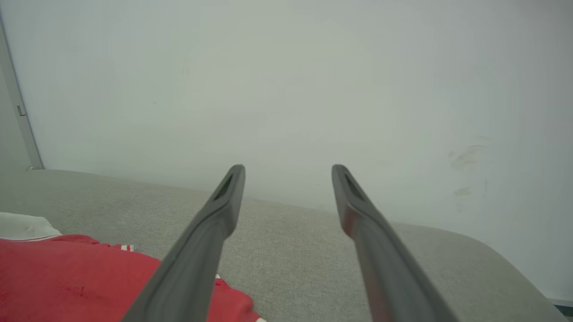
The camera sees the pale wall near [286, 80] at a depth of 21.2 in.
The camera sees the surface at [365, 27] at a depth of 18.7 in.
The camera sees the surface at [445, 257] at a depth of 13.5 in.
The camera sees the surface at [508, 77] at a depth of 17.8 in.
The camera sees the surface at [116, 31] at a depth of 22.8 in.
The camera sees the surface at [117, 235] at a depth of 12.4 in.
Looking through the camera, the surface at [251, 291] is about 9.9 in away.
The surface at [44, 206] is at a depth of 14.4 in.
